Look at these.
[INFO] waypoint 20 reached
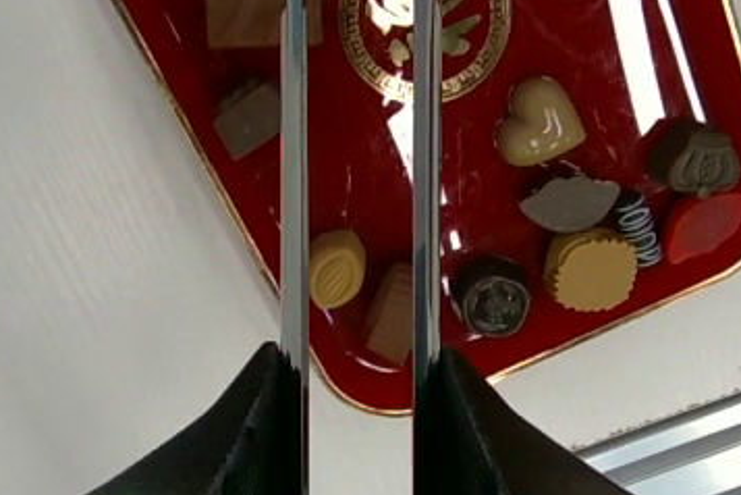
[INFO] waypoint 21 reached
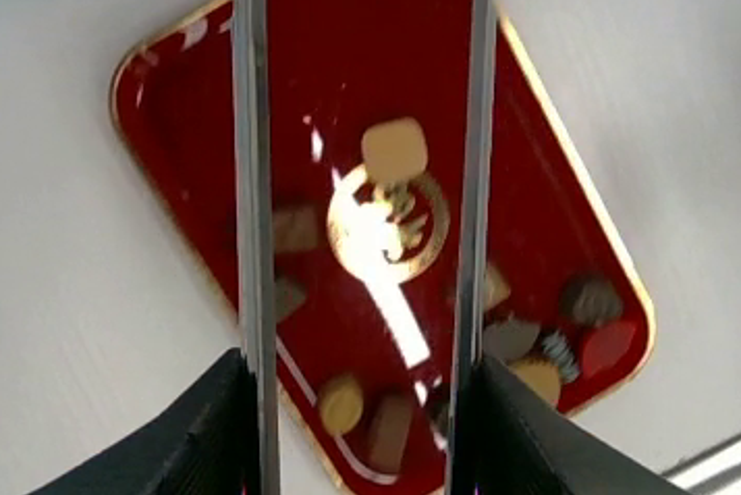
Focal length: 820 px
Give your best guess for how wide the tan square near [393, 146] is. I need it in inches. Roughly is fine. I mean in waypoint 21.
1 inch.
